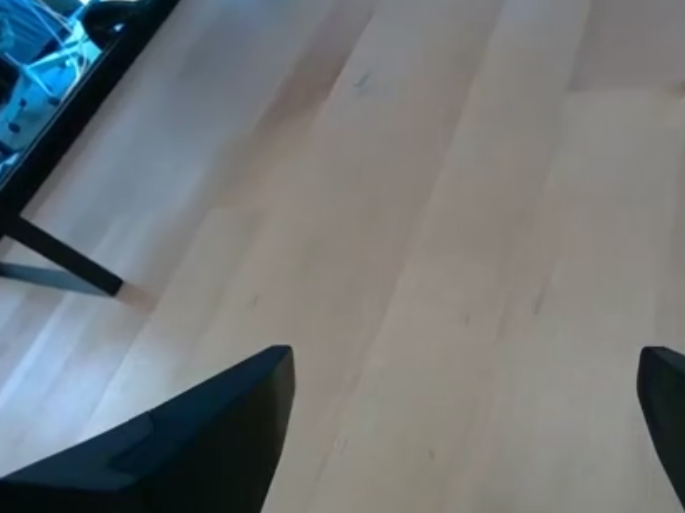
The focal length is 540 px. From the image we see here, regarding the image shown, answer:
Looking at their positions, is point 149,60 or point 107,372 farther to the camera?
point 149,60

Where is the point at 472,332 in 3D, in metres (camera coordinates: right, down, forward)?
(0.044, 0.025, 0.177)

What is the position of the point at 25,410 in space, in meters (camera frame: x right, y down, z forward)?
(-0.163, 0.081, 0.301)

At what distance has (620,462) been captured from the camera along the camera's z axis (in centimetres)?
13.1

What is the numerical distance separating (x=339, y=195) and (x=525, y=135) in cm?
8.9

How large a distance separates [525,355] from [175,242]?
0.214m

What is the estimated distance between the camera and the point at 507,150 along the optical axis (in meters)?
0.212

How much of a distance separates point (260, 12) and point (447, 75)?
228mm

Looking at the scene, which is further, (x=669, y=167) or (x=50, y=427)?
(x=50, y=427)

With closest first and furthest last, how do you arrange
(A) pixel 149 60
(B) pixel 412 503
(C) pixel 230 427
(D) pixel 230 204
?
(C) pixel 230 427, (B) pixel 412 503, (D) pixel 230 204, (A) pixel 149 60

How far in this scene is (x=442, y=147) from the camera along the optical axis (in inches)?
9.23

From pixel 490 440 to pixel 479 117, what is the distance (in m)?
0.140

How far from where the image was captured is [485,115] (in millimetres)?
230

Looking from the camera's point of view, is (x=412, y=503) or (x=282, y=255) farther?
(x=282, y=255)

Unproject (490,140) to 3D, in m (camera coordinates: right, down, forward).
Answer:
(0.062, -0.048, 0.220)

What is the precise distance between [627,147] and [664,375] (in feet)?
0.390

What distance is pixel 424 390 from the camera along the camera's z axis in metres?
0.175

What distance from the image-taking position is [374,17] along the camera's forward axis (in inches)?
13.03

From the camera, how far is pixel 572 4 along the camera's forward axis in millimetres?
240

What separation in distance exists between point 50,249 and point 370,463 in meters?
0.207

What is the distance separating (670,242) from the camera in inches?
6.08

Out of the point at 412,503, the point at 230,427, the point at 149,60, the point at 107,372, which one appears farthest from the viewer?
the point at 149,60

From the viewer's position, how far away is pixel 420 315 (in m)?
0.193
